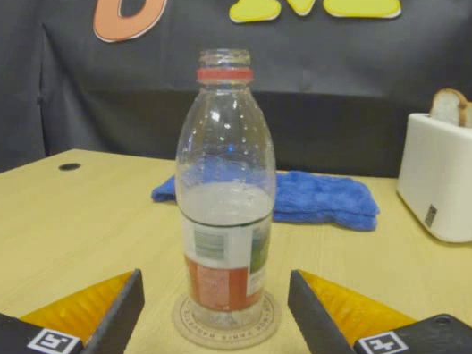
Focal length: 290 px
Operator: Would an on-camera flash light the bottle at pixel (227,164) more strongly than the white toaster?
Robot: Yes.
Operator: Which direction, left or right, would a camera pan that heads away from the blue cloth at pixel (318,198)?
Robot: Left.
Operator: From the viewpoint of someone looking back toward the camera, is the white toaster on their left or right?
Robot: Left.
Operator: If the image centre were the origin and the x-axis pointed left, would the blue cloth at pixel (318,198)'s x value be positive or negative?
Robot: Negative.
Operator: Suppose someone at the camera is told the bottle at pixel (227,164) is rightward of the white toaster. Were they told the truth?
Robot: No.
